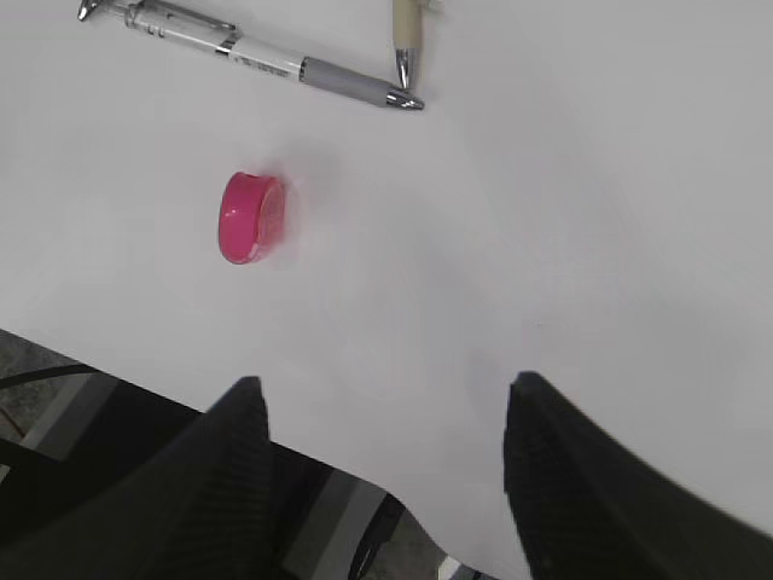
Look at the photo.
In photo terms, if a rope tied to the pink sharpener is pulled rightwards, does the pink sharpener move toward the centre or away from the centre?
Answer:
toward the centre
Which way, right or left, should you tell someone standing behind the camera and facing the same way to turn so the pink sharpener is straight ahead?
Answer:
left
